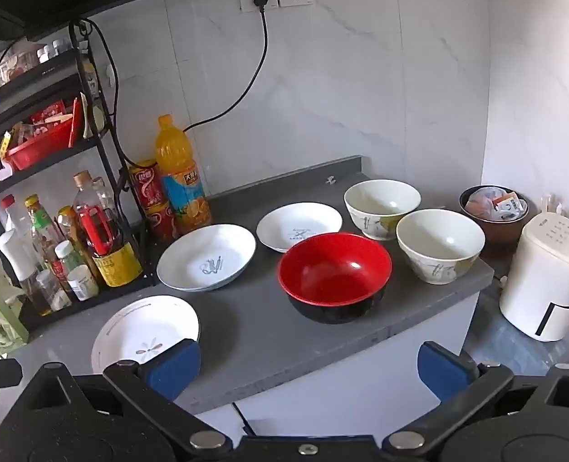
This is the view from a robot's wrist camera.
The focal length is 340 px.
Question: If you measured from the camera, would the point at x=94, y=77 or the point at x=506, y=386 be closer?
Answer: the point at x=506, y=386

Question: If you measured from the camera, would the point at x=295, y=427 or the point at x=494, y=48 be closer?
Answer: the point at x=295, y=427

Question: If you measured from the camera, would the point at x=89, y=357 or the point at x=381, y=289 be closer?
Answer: the point at x=381, y=289

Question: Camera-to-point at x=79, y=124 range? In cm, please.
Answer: 49.1 centimeters

